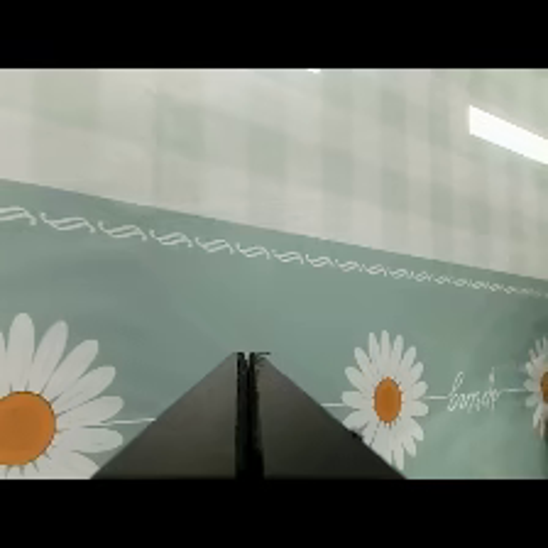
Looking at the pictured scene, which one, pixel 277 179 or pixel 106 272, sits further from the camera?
pixel 277 179

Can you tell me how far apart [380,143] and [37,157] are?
322mm

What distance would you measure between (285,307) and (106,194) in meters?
0.159

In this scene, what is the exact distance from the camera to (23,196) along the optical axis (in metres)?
0.321

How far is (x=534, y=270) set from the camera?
71.9 centimetres

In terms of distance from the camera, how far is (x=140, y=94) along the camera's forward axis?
1.236 ft

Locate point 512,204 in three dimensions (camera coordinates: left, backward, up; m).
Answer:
(-0.305, -0.698, 0.094)

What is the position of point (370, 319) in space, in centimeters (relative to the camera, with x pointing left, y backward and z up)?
(-9.9, -50.5, -3.1)

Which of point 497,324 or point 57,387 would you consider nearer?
point 57,387

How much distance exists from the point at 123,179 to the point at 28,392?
138 mm

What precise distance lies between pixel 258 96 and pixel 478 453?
410mm

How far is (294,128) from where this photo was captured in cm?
46.7

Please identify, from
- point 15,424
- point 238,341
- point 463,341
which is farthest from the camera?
point 463,341

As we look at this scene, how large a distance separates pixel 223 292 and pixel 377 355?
6.76 inches

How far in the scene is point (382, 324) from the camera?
0.515m

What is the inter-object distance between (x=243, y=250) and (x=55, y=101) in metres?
0.157

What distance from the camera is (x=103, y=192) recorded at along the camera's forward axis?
354mm

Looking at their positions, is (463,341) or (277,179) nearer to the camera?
(277,179)

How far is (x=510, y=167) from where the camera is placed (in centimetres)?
70.1

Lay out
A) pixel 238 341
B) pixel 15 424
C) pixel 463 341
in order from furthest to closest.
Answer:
pixel 463 341 > pixel 238 341 > pixel 15 424

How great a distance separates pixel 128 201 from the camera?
36.4 cm

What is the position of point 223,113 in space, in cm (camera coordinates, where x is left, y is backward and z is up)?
(2.3, -42.0, 12.2)

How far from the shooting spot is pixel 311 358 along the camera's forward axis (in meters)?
0.454
